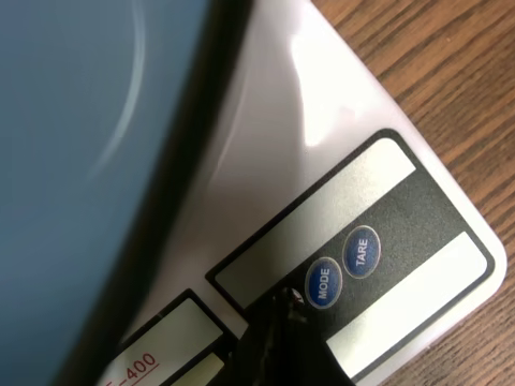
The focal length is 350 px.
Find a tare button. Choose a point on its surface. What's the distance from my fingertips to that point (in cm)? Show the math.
Where the fingertips would meet: at (284, 316), depth: about 9.5 cm
Tare button: at (362, 246), depth: about 10.1 cm
Ahead = object depth - fingertip depth = 10.1 - 9.5 = 0.6 cm
Right of the fingertips: about 2.2 cm
Down from the fingertips: about -1.8 cm
Straight-line distance = sqrt(ahead^2 + right^2 + down^2) = sqrt(0.6^2 + 2.2^2 + (-1.8)^2) = 2.9 cm
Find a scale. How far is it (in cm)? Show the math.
Location: (330, 212)
Edges: (193, 189), (476, 306)
Apparent size = sqrt((476 - 193)^2 + (306 - 189)^2) = 306 px
Physical size: about 9.2 cm
Depth = focal length * physical size / apparent size = 350 * 9.2 / 306 = 10.5 cm
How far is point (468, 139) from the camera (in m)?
0.118
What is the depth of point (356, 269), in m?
0.102
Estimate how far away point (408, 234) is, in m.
0.101
